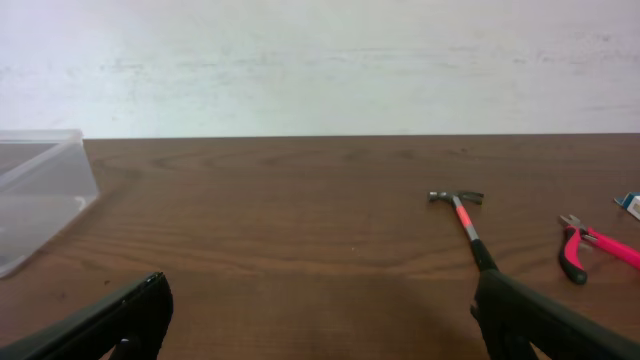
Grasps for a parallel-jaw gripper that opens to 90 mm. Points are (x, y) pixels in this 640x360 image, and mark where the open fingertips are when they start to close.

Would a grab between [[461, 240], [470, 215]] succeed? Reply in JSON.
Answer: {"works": false, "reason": "slips"}

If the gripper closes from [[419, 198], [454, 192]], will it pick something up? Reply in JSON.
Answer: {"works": false, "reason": "slips"}

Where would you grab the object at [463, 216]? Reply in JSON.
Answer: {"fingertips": [[451, 227], [479, 224]]}

